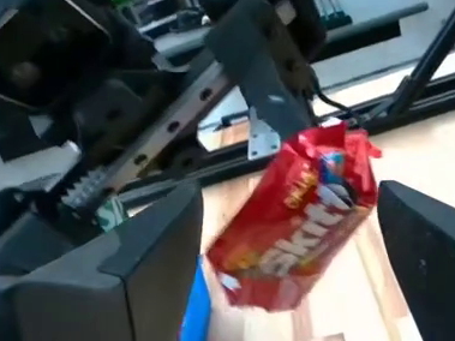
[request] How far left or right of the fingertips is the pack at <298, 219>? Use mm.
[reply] right: 1 mm
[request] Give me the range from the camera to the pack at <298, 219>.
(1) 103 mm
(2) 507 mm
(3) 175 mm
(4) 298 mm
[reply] (1)
